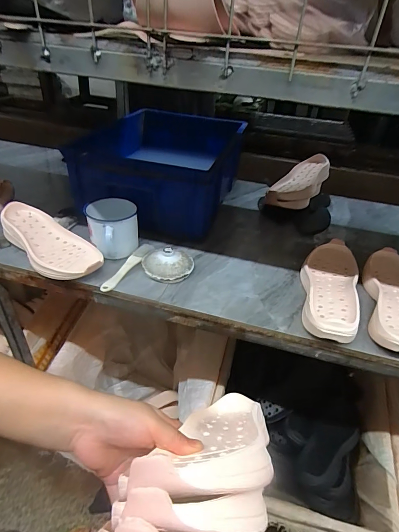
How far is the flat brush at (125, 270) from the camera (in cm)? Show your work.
Edges: (150, 244), (102, 292)
Real span parallel to the image plane ~ 13.6 cm
Span in the image = sqrt((150 - 102)**2 + (292 - 244)**2) = 68 px
Focal length ~ 320 px
Depth = focal length * real span / span in the image = 320 * 13.6 / 68 = 64.0 cm
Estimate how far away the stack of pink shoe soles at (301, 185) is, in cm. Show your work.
Edges: (268, 205), (325, 156)
Real span parallel to the image plane ~ 21.6 cm
Span in the image = sqrt((325 - 268)**2 + (205 - 156)**2) = 75 px
Depth = focal length * real span / span in the image = 320 * 21.6 / 75 = 92.2 cm
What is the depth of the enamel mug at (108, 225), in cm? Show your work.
Edges: (111, 198), (111, 260)
Real span parallel to the image plane ~ 12.8 cm
Span in the image = 260 - 198 = 62 px
Depth = focal length * real span / span in the image = 320 * 12.8 / 62 = 66.1 cm
